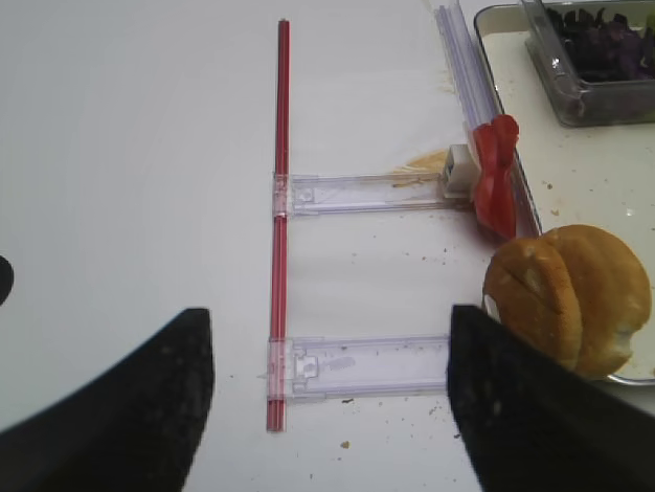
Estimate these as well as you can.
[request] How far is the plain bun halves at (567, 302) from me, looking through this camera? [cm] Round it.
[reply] 26 centimeters
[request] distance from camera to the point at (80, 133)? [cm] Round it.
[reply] 45 centimeters
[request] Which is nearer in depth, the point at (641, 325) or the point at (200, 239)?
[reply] the point at (641, 325)
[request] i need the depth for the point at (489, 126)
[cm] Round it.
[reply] 37 centimeters
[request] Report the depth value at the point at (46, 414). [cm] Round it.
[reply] 8 centimeters
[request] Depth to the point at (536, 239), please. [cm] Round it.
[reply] 29 centimeters
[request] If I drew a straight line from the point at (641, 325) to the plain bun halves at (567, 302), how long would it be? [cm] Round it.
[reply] 4 centimeters
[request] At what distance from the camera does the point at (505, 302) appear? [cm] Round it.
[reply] 30 centimeters
